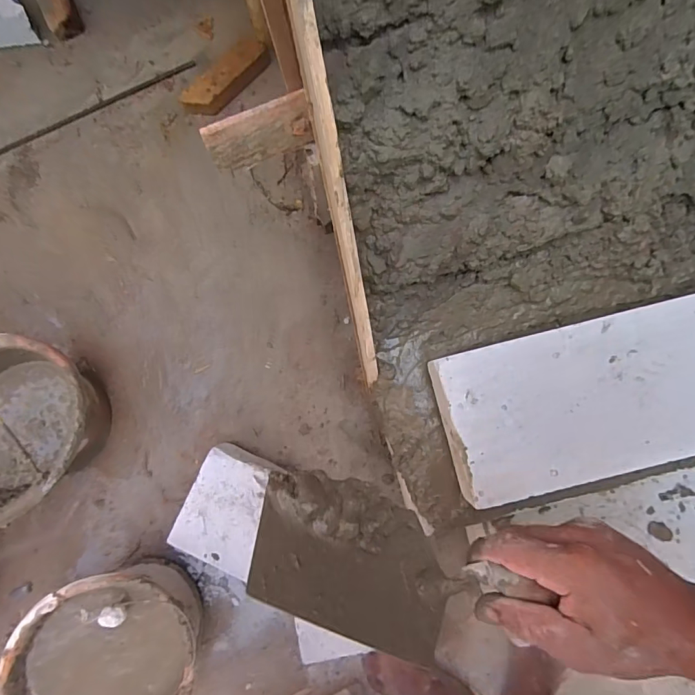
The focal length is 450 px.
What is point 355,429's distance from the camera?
0.911 m

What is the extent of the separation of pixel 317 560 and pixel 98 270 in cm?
87.2

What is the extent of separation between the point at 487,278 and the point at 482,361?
0.131 m

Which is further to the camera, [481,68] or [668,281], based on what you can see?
[668,281]

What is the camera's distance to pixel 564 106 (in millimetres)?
510

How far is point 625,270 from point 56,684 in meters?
1.104

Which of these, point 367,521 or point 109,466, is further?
point 109,466

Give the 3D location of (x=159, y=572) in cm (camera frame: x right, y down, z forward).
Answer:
(-33.7, 40.4, 81.5)

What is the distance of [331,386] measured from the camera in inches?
36.23

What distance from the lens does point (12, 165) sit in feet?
3.257

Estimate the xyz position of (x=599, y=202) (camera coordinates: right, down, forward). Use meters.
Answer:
(0.330, -0.190, 0.594)

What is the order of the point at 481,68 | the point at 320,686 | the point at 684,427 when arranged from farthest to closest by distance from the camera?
the point at 320,686, the point at 684,427, the point at 481,68

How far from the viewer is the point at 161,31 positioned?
41.12 inches

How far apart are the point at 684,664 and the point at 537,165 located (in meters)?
0.500

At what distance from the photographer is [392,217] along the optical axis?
0.579 meters

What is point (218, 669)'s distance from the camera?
0.878 meters

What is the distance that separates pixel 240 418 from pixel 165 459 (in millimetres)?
177

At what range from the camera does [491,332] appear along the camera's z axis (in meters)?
0.683

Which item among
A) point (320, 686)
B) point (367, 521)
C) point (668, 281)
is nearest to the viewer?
point (367, 521)

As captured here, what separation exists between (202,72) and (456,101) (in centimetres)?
73.4

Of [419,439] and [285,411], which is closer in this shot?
[419,439]

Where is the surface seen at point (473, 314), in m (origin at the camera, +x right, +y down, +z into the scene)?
(0.188, -0.050, 0.678)

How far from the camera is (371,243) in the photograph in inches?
23.81
